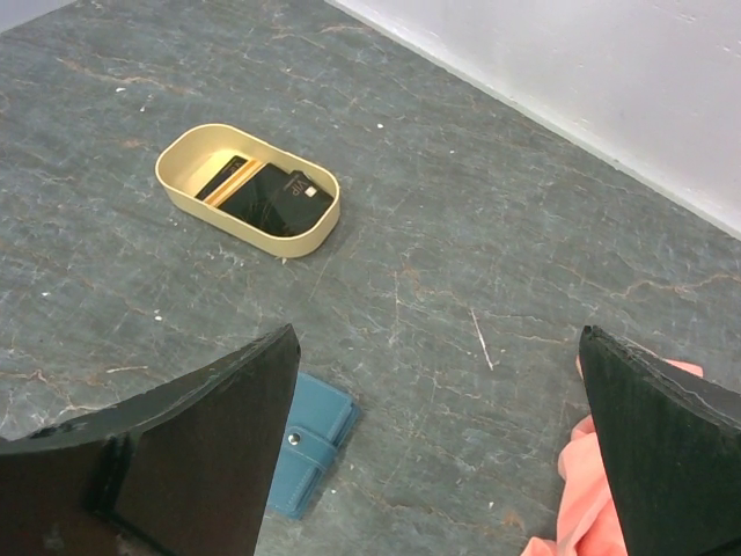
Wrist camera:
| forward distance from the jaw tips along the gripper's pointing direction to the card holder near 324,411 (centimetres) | 9.8 |
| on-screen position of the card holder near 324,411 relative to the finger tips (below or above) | below |
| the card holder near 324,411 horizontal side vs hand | left |
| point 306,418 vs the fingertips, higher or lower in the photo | lower |
